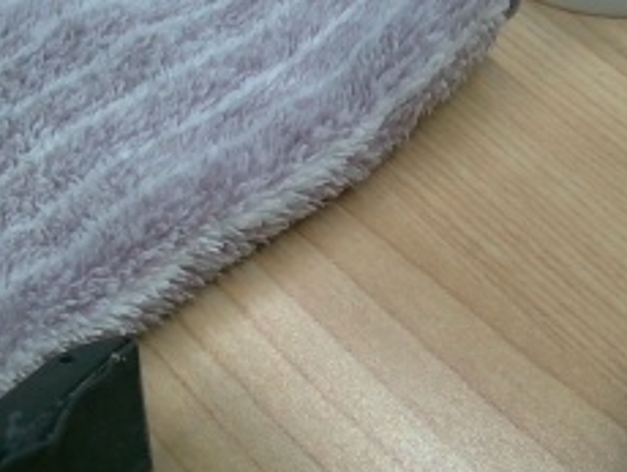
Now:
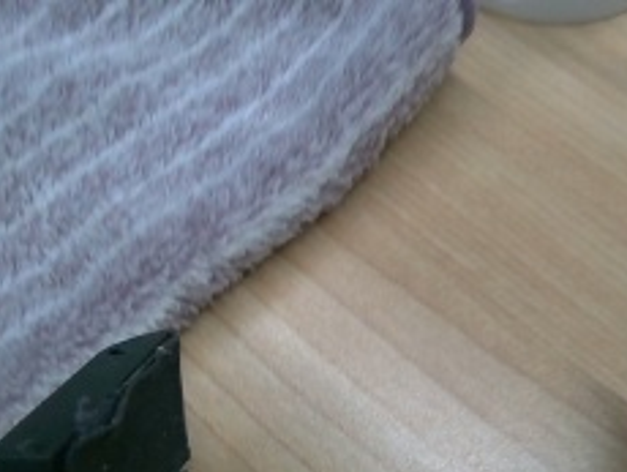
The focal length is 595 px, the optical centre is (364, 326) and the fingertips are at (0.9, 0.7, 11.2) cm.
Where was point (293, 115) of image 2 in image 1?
[321, 81]
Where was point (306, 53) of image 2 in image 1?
[339, 17]
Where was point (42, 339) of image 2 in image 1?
[29, 300]
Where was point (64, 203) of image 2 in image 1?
[63, 155]
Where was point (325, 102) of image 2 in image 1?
[359, 69]
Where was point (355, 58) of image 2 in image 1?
[394, 24]
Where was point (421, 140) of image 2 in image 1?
[453, 122]
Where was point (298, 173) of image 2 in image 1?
[325, 141]
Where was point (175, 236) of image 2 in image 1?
[187, 198]
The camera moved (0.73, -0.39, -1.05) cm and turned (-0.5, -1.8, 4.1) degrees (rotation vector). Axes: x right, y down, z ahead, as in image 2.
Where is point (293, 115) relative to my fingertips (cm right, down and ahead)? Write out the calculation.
Match in image 1: (321, 81)
Lens distortion: small
Corrected for the turn = (321, 81) rotated by (0.5, 1.8, -4.1) degrees = (322, 79)
Shift in y = 79 - 115 = -36 px
Pixels from centre = 79 - 326 = -247 px
Depth = (focal length × move down - pixels from centre × move ahead) / shift = (595 × (-0.39) - (-247) × (-1.05)) / (-36) = (-232.05 - 259.35) / (-36) = -491.4 / (-36) = 13.6 cm
Right of the camera = (x - centre x) × depth / focal length = (293 - 364) × 13.6 / 595 = -1.6 cm
Down from the camera = (y - centre y) × depth / focal length = (115 - 326) × 13.6 / 595 = -4.8 cm
Offset = (right, down, depth) - fingertips = (-1.6, -4.8, 13.6) - (0.9, 0.7, 11.2) = (-2.5, -5.5, 2.4) cm
If I closed now, would that point be between the fingertips? no
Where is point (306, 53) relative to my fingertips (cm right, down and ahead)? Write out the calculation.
Match in image 1: (339, 17)
Lens distortion: small
Corrected for the turn = (339, 17) rotated by (0.5, 1.8, -4.1) degrees = (335, 13)
Shift in y = 13 - 53 = -40 px
Pixels from centre = 13 - 326 = -313 px
Depth = (focal length × move down - pixels from centre × move ahead) / shift = (595 × (-0.39) - (-313) × (-1.05)) / (-40) = (-232.05 - 328.65) / (-40) = -560.7 / (-40) = 14.0 cm
Right of the camera = (x - centre x) × depth / focal length = (306 - 364) × 14.0 / 595 = -1.4 cm
Down from the camera = (y - centre y) × depth / focal length = (53 - 326) × 14.0 / 595 = -6.4 cm
Offset = (right, down, depth) - fingertips = (-1.4, -6.4, 14.0) - (0.9, 0.7, 11.2) = (-2.3, -7.1, 2.8) cm
If I closed now, would that point be between the fingertips? no
